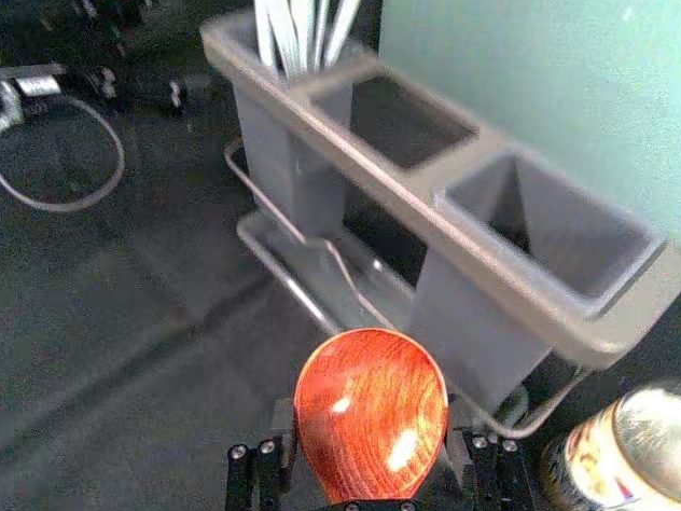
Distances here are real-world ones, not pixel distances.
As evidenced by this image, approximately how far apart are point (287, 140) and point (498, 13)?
0.61 m

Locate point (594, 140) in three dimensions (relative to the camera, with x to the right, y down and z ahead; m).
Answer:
(0.397, -0.180, 0.659)

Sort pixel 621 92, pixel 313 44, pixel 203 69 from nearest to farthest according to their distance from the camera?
1. pixel 313 44
2. pixel 203 69
3. pixel 621 92

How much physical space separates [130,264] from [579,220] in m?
0.30

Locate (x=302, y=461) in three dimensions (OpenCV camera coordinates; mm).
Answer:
(-22, 120, 245)

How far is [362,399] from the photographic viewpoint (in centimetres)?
16.0

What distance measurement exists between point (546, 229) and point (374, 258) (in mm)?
154

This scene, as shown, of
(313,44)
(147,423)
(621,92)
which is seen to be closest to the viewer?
(313,44)

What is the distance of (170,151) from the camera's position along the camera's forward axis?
0.40 metres

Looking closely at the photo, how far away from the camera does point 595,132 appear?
2.134ft

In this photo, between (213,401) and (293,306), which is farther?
(293,306)

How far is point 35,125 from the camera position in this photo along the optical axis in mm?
414

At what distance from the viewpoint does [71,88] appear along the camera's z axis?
293mm

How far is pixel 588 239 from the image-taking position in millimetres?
161

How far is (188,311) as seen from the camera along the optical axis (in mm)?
299

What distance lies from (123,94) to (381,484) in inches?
11.42

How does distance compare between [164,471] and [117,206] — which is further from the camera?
[117,206]

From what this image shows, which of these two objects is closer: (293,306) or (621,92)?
(293,306)

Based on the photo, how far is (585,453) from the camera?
19.6cm

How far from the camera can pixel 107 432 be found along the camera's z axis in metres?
0.25

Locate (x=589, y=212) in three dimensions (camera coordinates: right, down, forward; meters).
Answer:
(0.093, -0.016, 0.156)

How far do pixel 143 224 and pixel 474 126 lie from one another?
0.27 metres
